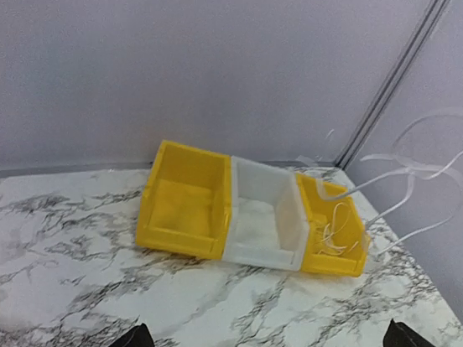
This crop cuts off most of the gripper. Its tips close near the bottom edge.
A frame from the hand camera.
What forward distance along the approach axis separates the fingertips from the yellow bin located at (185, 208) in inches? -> about 14 inches
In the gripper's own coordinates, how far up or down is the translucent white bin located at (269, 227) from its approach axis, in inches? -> 7 inches down
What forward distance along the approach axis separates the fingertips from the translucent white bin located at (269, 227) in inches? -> about 15 inches
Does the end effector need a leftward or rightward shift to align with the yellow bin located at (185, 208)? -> left
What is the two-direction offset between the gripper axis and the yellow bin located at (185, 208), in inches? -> 5 inches left / 5 inches down
